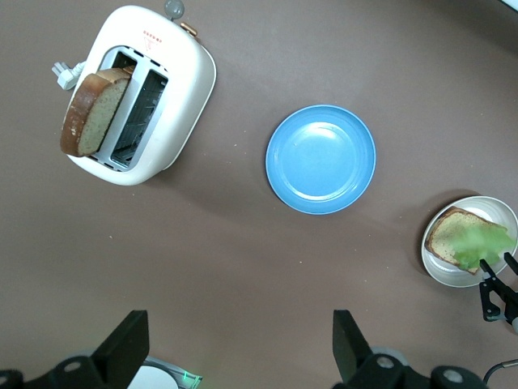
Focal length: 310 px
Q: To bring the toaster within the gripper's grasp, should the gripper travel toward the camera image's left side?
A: yes
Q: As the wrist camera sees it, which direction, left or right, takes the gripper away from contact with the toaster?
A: right
